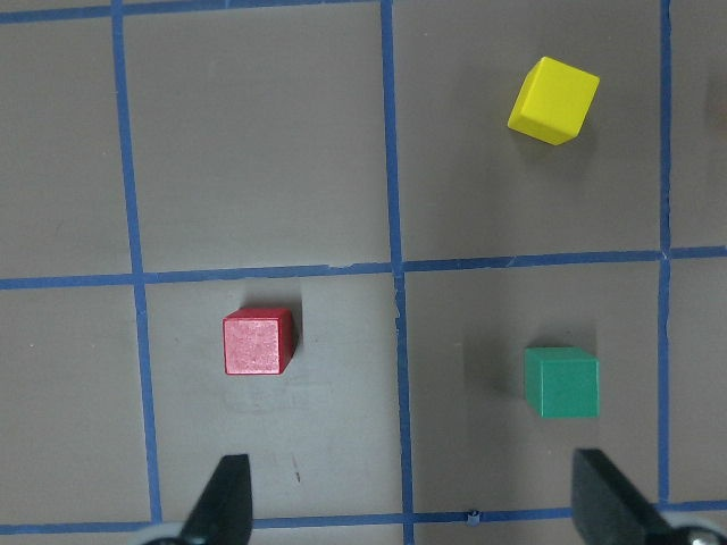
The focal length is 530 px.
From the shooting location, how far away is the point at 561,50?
46.0 cm

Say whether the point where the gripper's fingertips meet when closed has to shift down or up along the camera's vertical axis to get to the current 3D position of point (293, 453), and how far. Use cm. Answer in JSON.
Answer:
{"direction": "down", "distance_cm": 11.0}

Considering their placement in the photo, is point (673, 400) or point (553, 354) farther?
point (673, 400)

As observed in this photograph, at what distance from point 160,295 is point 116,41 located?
229 millimetres

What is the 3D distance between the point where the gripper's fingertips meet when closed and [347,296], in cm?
32.3

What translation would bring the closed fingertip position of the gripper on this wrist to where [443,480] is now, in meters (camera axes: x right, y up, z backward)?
(0.059, -0.135, -0.331)

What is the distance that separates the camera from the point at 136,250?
480 mm

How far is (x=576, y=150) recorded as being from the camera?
18.36 inches

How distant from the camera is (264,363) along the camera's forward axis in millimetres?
436

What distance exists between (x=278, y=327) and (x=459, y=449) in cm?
20.5

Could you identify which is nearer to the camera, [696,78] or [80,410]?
[696,78]

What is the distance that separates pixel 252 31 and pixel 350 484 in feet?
1.38

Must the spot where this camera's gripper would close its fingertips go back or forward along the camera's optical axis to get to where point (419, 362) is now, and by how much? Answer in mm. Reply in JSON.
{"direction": "forward", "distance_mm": 323}

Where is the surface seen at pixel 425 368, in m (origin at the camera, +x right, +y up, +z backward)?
(0.054, -0.086, -0.483)

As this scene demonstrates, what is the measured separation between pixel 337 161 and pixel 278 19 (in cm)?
13.3

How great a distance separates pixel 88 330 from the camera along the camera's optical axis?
0.49 m

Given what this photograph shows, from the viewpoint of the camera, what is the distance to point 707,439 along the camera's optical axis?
484mm

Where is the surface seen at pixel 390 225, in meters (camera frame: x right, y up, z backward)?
(0.021, 0.044, -0.474)

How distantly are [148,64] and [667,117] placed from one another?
0.46 metres

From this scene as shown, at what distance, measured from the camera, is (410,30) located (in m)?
0.46

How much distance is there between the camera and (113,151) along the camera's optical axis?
47.3 cm

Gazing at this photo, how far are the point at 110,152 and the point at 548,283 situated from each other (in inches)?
16.16

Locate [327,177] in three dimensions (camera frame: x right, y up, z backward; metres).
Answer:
(-0.035, 0.087, -0.472)

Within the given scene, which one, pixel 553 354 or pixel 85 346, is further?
pixel 85 346

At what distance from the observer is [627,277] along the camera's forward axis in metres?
0.47
